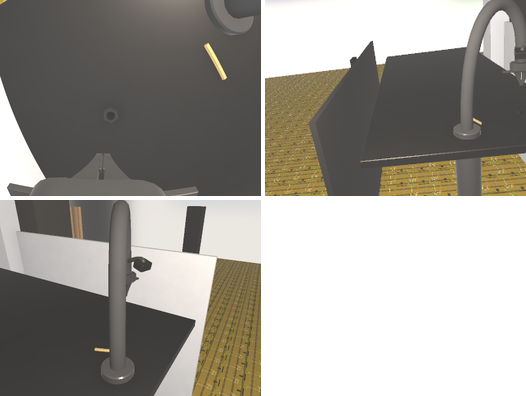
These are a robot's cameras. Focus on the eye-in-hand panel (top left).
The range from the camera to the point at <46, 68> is 22 cm.
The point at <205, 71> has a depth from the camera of 24 cm.
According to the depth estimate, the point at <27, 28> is 20 cm from the camera.
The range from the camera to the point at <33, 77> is 22 cm.
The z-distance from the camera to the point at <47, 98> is 23 cm.
